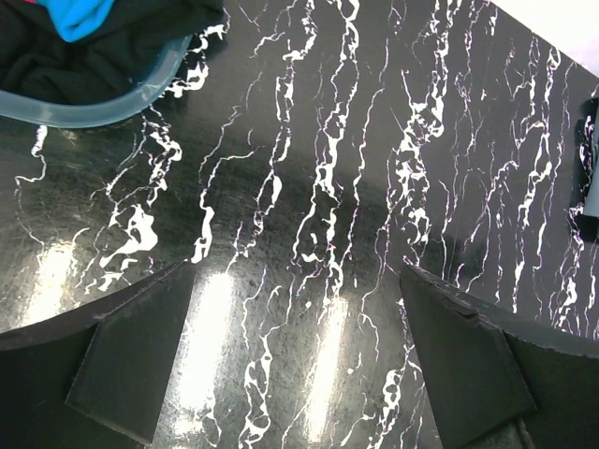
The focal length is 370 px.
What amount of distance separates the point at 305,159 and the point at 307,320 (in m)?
0.165

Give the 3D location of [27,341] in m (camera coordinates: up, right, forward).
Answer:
(-0.022, -0.052, 0.069)

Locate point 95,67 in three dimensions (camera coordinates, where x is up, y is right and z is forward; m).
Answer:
(0.109, -0.139, 0.244)

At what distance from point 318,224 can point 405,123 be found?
166 millimetres

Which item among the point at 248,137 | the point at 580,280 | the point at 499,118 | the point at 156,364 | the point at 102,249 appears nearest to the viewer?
the point at 156,364

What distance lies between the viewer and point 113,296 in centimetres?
10.4

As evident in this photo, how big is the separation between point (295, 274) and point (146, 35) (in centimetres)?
23.9

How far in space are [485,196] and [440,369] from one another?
1.406 feet

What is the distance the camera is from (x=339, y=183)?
1.285 ft

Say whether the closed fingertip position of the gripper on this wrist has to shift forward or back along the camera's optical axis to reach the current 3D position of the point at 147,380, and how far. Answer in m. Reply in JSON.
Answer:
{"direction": "back", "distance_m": 0.040}

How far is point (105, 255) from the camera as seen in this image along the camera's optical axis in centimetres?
30.1

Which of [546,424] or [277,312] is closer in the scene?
[546,424]

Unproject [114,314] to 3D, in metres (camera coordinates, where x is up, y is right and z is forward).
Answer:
(-0.022, -0.047, 0.091)

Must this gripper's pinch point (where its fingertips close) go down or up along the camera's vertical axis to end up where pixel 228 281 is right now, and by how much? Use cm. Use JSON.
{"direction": "down", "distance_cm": 3.0}

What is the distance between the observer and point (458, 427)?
3.86 inches

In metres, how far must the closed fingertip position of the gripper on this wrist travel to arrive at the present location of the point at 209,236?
0.204

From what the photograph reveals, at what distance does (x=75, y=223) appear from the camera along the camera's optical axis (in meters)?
0.293

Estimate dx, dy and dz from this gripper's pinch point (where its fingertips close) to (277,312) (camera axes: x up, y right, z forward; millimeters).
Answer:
(-65, -21, 212)

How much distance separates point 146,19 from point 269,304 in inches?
10.01

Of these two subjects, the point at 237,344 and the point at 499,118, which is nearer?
the point at 237,344

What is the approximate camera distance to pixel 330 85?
39.0 cm

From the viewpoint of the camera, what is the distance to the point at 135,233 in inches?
12.22

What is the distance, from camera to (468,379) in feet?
0.304

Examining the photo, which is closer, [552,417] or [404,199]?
[552,417]

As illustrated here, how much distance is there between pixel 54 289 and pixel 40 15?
195 mm

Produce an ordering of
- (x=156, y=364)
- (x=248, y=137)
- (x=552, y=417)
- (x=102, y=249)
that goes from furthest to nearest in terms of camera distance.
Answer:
(x=248, y=137), (x=102, y=249), (x=156, y=364), (x=552, y=417)

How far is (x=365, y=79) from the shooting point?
407 millimetres
